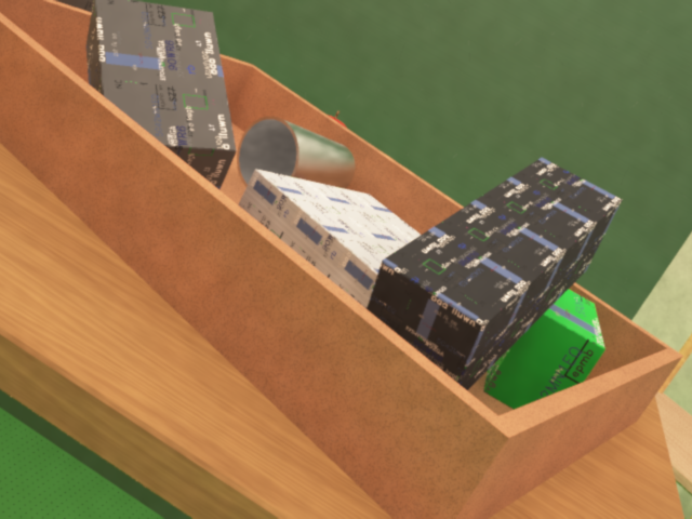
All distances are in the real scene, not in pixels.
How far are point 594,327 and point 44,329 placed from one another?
403mm

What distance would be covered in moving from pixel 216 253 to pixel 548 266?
205 millimetres

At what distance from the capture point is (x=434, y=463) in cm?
39.2

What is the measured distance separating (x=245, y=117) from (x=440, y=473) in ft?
2.193

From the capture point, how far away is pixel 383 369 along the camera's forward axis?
1.341ft

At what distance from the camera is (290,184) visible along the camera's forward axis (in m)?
0.635

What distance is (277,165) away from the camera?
0.822 m

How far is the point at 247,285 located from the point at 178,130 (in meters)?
0.174

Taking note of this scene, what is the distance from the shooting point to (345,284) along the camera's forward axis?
21.99 inches

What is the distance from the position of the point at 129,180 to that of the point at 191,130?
0.085 m

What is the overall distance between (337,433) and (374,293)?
9.0cm

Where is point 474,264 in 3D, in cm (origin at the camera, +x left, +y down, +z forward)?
(-7.8, 0.3, 48.0)

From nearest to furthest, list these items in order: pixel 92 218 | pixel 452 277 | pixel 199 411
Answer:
1. pixel 199 411
2. pixel 452 277
3. pixel 92 218

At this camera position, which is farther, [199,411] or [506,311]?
[506,311]

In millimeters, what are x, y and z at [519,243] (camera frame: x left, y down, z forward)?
(-112, -10, 512)

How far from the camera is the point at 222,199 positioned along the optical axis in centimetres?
47.8

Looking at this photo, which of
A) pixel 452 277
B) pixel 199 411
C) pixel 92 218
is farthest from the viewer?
pixel 92 218

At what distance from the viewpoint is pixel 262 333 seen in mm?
454

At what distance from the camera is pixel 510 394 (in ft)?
1.962

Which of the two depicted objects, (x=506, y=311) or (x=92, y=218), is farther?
(x=92, y=218)

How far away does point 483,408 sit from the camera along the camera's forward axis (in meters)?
0.387

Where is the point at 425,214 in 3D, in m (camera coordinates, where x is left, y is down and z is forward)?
(-0.083, -0.047, 0.834)
